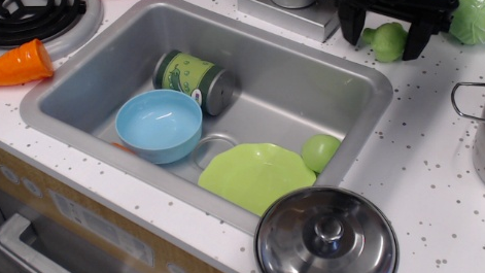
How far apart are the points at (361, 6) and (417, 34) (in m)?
0.050
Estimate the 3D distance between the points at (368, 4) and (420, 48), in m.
0.055
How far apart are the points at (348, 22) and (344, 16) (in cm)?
0.6
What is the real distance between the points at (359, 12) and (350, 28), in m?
0.016
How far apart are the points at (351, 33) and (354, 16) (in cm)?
2.1
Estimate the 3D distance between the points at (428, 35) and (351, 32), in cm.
6.6
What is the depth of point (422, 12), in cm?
48.7
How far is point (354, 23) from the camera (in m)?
0.511
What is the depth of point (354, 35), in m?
0.530
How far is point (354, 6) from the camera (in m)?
0.493
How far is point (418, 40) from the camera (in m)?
0.493
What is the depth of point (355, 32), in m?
0.530
